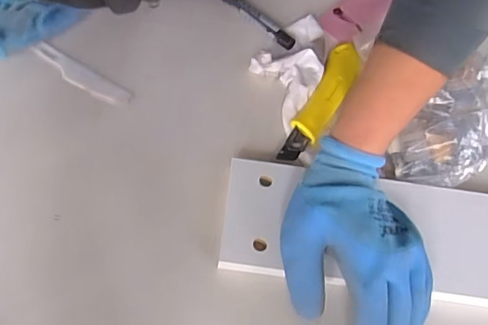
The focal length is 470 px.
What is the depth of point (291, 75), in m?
0.472
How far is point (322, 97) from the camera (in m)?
0.457
